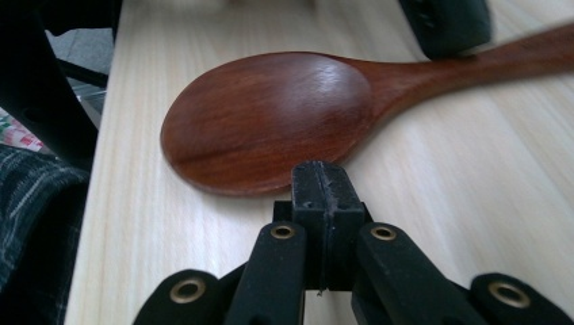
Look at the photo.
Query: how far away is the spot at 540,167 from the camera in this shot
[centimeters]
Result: 11.4 cm
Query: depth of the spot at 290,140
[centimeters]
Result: 10.9 cm
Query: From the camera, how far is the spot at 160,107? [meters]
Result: 0.152 m
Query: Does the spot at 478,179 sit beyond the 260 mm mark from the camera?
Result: No
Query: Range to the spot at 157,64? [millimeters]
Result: 169 mm
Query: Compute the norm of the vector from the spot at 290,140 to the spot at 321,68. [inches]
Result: 1.8 in
